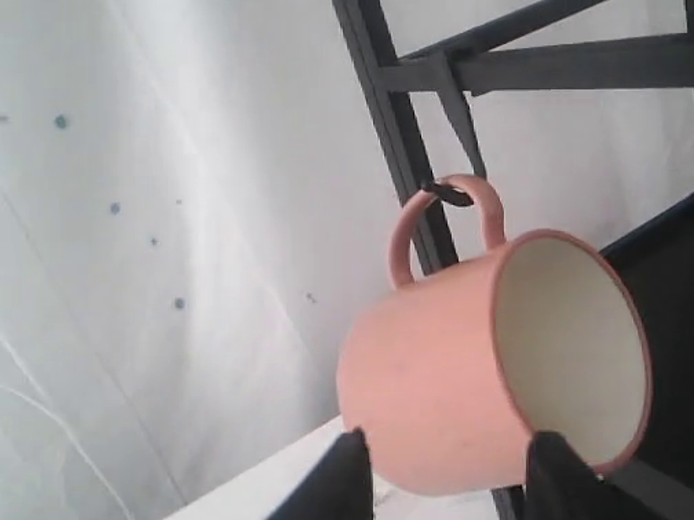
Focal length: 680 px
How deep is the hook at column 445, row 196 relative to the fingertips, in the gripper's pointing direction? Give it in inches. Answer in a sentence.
To be level with the hook at column 445, row 196, the gripper must still advance 5.8 inches.
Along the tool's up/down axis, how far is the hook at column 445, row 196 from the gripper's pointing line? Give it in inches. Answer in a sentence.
In tool coordinates, the vertical delta from the gripper's pointing axis to the hook at column 445, row 196 is 0.8 inches up.
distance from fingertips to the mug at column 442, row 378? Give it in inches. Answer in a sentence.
From the end effector fingertips to the mug at column 442, row 378 it is 4.0 inches.
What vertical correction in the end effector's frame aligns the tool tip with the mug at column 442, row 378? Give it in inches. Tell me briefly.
Move 1.2 inches down.
